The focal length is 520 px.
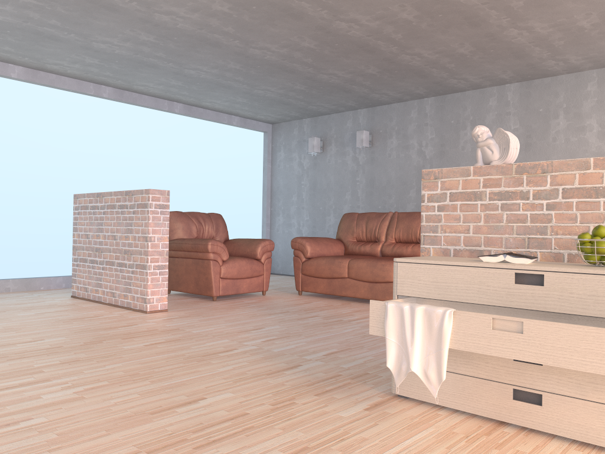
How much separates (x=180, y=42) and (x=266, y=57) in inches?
34.1

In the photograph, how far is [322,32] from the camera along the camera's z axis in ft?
15.1

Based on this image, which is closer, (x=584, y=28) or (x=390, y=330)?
(x=390, y=330)

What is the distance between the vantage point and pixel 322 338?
3.55 meters

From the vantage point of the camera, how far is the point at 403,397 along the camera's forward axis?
2308 mm

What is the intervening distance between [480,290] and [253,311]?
114 inches

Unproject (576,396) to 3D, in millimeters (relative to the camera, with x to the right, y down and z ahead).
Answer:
(950, 590, 1819)

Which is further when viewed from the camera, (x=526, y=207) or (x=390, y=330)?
(x=526, y=207)

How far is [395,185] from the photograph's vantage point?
7.07m

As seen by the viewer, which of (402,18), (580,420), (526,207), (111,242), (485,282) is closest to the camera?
(580,420)

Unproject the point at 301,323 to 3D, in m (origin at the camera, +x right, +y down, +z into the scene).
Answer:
(-0.01, 0.75, 4.09)

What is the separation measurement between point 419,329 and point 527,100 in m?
4.84

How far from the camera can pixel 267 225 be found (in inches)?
339

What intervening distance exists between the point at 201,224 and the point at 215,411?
13.1 feet

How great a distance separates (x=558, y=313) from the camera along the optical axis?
1.87 meters

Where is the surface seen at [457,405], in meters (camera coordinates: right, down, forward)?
(0.62, 0.72, 2.11)

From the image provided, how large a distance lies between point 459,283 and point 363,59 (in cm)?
373

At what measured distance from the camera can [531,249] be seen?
2364 mm

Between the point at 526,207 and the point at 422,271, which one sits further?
the point at 526,207

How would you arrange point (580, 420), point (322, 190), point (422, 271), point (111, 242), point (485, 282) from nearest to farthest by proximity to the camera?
point (580, 420) < point (485, 282) < point (422, 271) < point (111, 242) < point (322, 190)

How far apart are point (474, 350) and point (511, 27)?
3523 millimetres

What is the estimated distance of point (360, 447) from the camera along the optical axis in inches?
69.5

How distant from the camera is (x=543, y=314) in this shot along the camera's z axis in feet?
6.65
